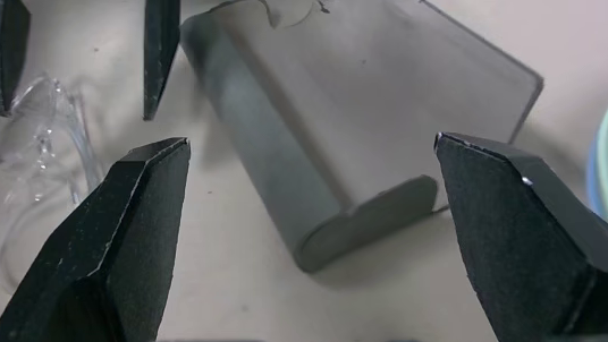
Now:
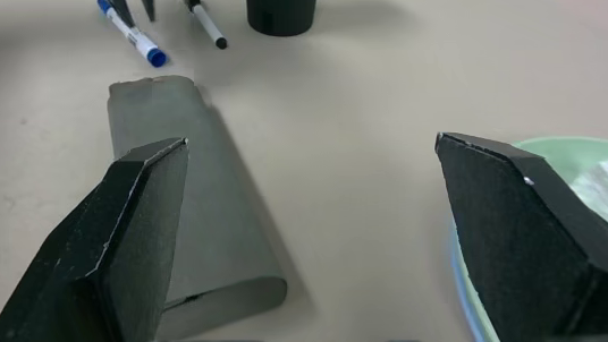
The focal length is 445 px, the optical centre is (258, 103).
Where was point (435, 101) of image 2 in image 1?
[553, 23]
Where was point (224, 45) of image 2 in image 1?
out of view
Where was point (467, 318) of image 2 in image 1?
hidden
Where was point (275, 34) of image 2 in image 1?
out of view
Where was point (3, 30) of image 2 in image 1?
out of view
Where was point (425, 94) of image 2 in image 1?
[541, 16]
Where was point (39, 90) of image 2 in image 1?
[111, 19]
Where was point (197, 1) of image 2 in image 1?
out of view
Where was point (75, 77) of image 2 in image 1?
hidden
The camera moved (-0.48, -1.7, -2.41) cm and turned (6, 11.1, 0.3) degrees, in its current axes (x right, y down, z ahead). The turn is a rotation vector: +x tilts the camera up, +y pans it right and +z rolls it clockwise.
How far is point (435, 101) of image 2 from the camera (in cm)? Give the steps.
In image 1: (553, 23)
Lens distortion: too large to triangulate
Estimated depth ≈ 30.3 cm
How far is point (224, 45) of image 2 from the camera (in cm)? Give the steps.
In image 1: out of view, so can't triangulate
Estimated depth ≈ 34.6 cm
